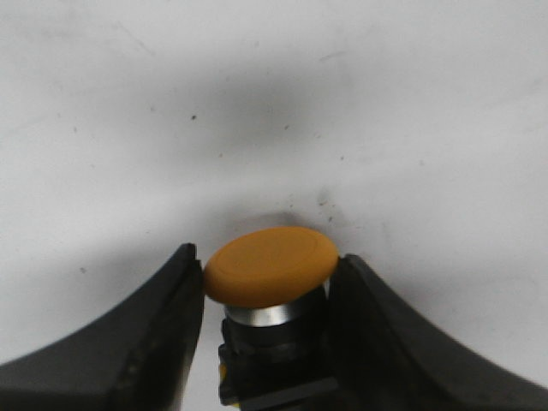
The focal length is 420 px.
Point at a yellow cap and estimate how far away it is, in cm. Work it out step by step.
Position in the image: (269, 267)
Edge pixels: (205, 280), (338, 253)
Span in the image = √((338 − 205)² + (280 − 253)²) = 136 px
Physical span ≈ 3.8 cm
Depth = focal length × physical span / span in the image = 420 × 3.8 / 136 = 11.7 cm
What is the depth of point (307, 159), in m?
0.153
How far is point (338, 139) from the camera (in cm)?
15.3
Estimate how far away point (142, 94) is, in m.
0.144
